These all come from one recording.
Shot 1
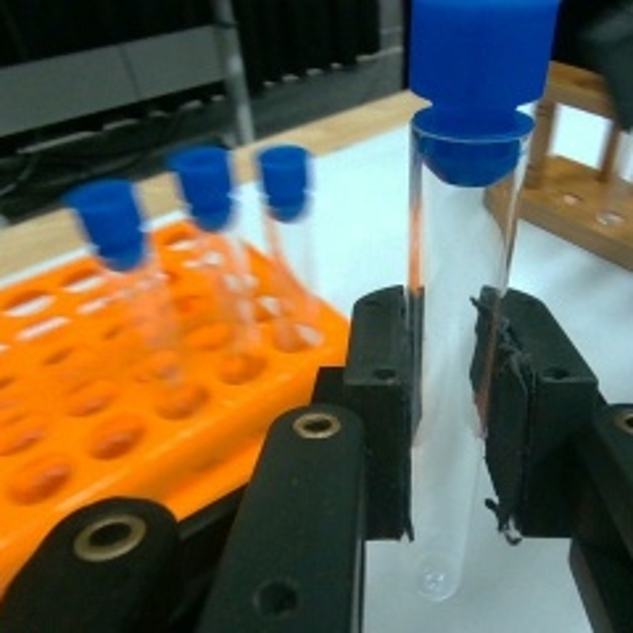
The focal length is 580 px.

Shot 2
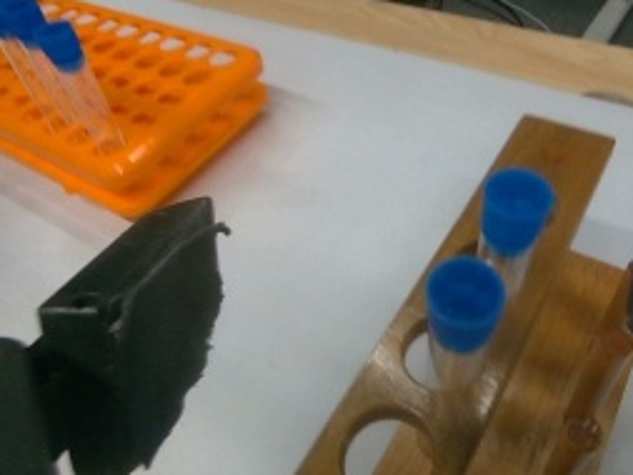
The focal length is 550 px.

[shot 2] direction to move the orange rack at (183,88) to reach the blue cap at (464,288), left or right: right
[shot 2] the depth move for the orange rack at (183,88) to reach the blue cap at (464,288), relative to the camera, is closer
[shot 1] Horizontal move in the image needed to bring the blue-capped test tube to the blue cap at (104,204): left.
